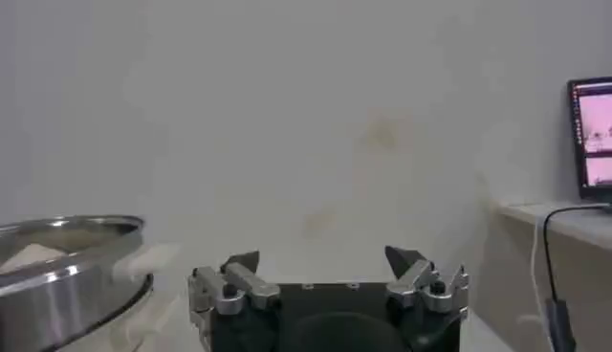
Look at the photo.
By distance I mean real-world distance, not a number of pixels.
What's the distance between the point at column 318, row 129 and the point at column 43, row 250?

Looks like 506mm.

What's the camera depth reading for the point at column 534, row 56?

691mm.

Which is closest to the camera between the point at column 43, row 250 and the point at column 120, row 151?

the point at column 43, row 250

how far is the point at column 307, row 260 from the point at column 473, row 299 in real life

403mm or so.

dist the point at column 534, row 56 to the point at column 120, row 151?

Roughly 931mm in a straight line.

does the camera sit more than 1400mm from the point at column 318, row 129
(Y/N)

N

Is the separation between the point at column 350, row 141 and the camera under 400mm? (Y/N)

N

